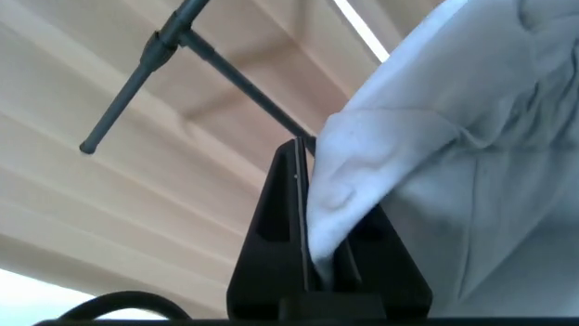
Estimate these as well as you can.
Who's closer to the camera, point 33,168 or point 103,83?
Point 103,83 is nearer.

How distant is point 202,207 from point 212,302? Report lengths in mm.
Roughly 669 mm in a straight line.

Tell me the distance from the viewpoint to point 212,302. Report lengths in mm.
Close to 1338 mm.

